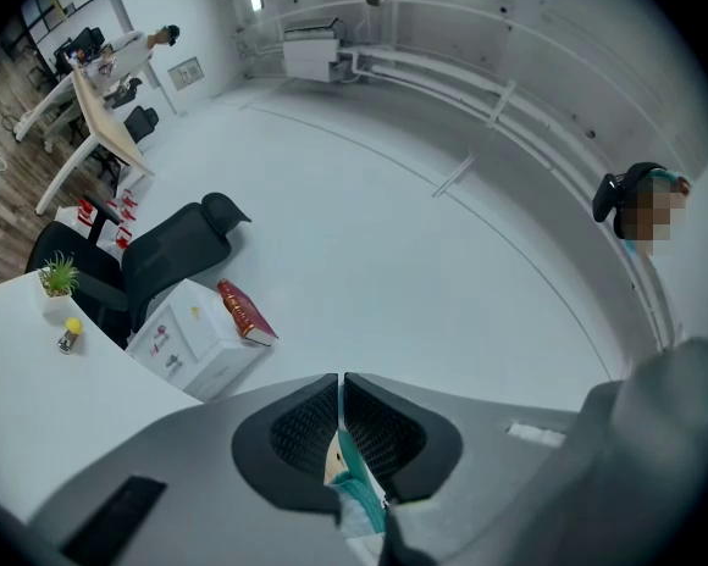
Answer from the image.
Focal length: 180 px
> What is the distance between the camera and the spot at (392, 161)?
About 116.9 cm.
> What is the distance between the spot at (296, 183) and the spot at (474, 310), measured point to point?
About 124.7 cm.
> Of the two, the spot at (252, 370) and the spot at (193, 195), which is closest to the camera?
The spot at (252, 370).
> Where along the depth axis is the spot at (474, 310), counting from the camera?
About 80.7 cm.
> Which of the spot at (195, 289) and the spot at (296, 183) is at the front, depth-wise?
The spot at (195, 289).
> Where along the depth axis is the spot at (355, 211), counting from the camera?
About 98.1 cm.
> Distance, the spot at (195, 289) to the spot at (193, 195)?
About 110.7 cm.
